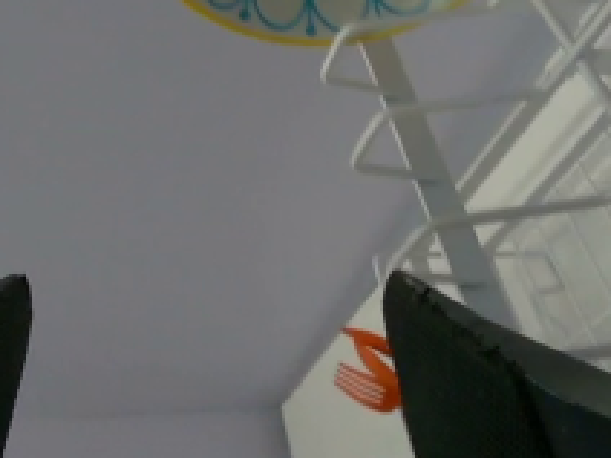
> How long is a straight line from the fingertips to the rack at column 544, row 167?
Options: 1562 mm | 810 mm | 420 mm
420 mm
